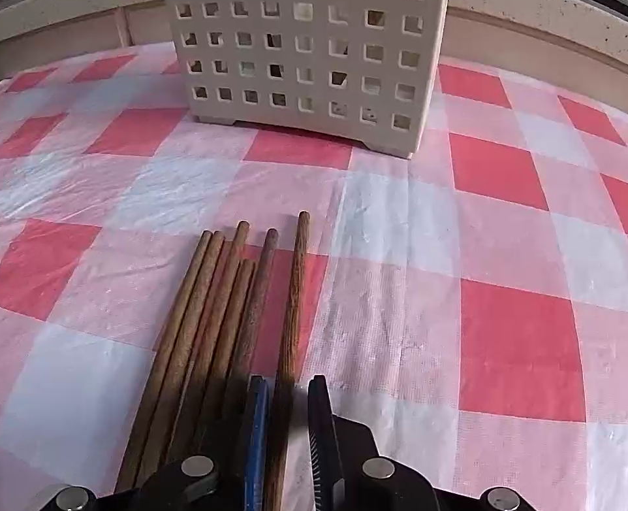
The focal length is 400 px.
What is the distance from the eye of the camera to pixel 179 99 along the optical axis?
266mm

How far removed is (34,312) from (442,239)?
7.42 inches

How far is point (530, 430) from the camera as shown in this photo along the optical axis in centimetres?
11.9

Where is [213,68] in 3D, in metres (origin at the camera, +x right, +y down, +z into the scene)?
(-0.055, -0.107, 0.208)

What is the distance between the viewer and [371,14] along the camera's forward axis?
0.158m

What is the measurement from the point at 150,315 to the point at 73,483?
0.072 metres

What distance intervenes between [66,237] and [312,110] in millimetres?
146

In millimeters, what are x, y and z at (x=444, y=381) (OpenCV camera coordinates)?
(47, 44, 133)

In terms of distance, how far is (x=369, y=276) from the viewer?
16.2 centimetres

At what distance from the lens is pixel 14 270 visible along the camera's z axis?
16.5 cm

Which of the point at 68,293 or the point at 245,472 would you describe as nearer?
the point at 245,472

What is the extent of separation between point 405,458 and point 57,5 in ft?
1.575

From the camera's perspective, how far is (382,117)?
0.199 m

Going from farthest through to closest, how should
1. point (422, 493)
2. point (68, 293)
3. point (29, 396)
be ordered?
point (68, 293), point (29, 396), point (422, 493)

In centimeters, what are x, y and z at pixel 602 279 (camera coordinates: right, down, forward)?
(14.4, 0.8, 16.4)

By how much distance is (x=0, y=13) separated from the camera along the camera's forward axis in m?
0.300

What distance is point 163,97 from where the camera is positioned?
0.887ft

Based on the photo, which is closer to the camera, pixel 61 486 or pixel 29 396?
pixel 61 486

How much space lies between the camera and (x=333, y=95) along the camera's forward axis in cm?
19.9

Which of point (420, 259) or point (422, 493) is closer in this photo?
point (422, 493)

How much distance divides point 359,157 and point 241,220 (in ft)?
0.248

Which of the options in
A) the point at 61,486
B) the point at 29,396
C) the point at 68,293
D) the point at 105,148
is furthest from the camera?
the point at 105,148

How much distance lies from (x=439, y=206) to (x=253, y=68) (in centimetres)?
12.2
